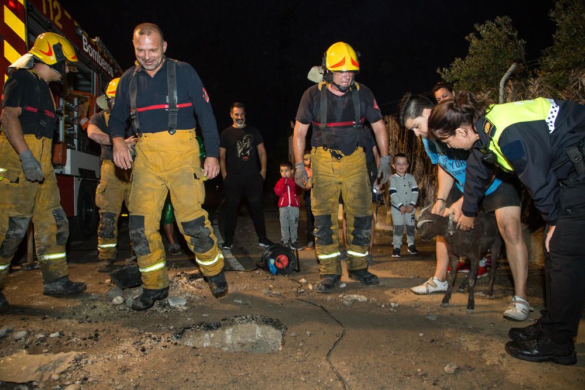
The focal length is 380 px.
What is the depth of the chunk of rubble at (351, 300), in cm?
375.4
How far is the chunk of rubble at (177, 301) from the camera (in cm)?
360.2
